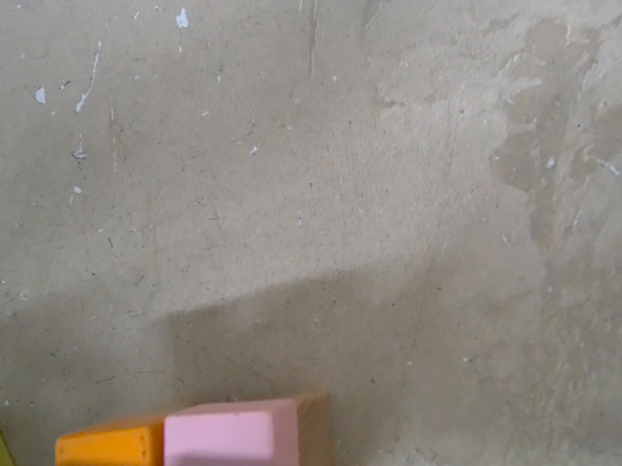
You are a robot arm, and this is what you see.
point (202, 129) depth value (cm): 18.5
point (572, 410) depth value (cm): 11.7
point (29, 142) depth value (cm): 21.5
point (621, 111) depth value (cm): 12.8
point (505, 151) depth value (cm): 13.9
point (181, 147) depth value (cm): 18.6
